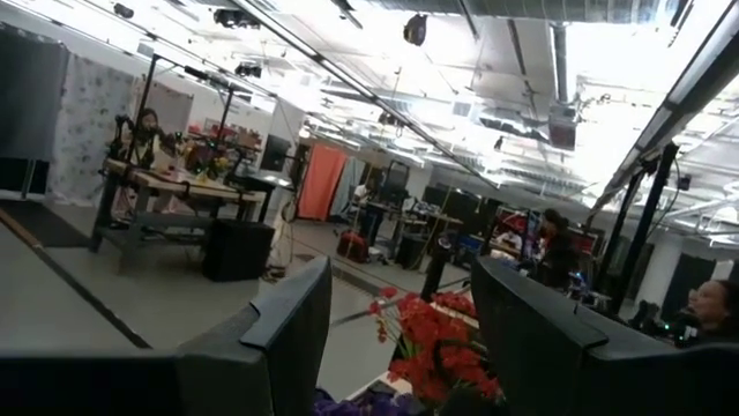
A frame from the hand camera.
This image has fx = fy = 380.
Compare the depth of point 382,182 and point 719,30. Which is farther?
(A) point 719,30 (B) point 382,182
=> B
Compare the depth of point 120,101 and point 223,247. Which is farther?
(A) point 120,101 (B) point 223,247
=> A
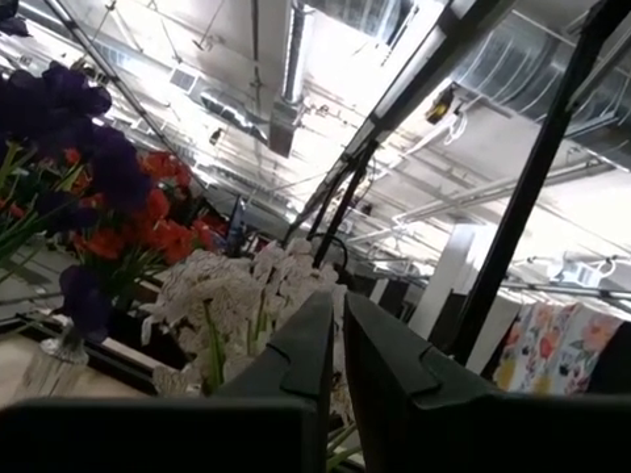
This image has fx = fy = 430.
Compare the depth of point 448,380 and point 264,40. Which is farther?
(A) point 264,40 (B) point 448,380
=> A
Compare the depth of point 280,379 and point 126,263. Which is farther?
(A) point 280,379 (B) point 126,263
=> B
